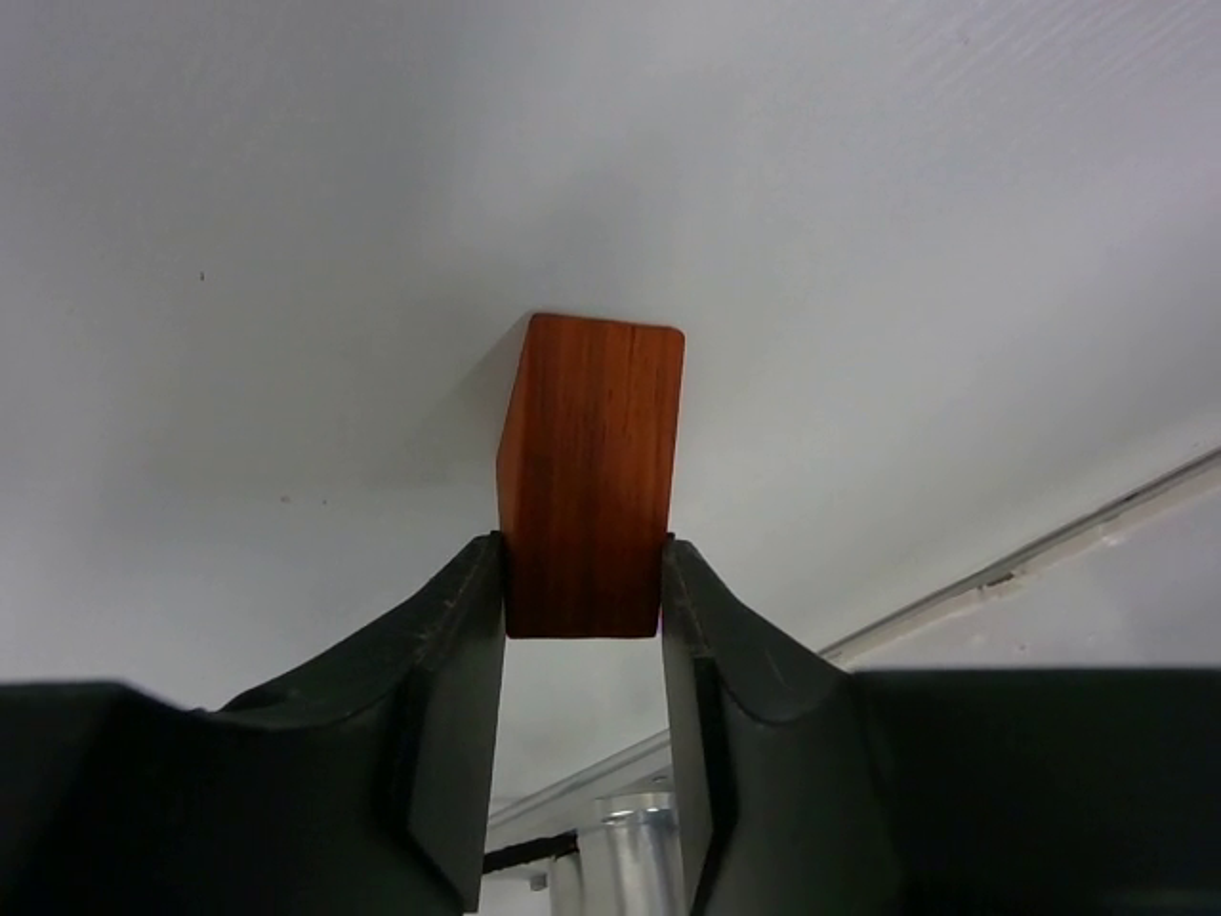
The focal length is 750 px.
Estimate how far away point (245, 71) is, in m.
0.10
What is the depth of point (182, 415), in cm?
13.8
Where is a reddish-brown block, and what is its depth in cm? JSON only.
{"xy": [592, 424], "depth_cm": 13.8}
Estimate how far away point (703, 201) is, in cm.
12.1
